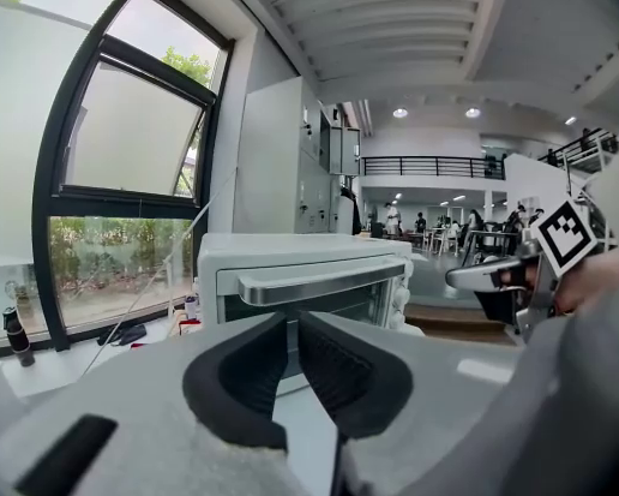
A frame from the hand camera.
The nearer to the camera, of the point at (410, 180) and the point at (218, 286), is the point at (218, 286).
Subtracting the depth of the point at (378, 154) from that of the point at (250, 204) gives -503.3 cm.
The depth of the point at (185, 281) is 118.0 cm.
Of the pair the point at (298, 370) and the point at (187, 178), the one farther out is the point at (187, 178).
